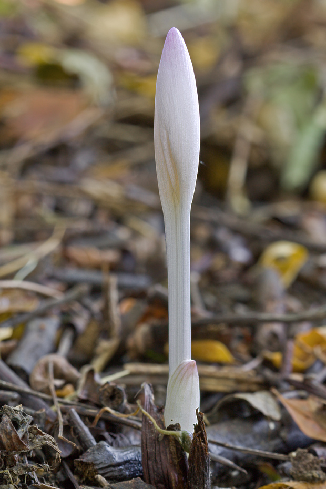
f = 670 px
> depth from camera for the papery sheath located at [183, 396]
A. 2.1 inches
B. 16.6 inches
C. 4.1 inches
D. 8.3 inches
D
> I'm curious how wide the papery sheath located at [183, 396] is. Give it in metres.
0.010 metres
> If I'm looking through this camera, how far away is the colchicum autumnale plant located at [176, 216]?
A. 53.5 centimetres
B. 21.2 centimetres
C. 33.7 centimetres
B
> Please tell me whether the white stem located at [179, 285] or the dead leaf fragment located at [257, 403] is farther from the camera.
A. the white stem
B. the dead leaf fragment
B
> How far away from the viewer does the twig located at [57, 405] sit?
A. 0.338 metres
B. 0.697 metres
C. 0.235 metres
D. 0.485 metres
C
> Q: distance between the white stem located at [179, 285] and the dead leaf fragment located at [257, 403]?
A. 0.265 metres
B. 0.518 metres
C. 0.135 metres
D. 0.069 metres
D
